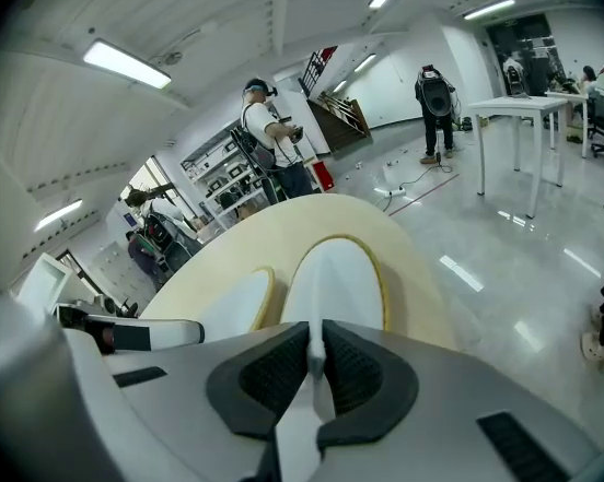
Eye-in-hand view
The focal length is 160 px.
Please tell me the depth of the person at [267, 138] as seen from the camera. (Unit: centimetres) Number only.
112.1
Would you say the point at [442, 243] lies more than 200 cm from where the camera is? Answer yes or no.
No
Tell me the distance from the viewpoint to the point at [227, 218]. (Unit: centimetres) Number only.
360.3
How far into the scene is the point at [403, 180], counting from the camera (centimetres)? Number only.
182.3
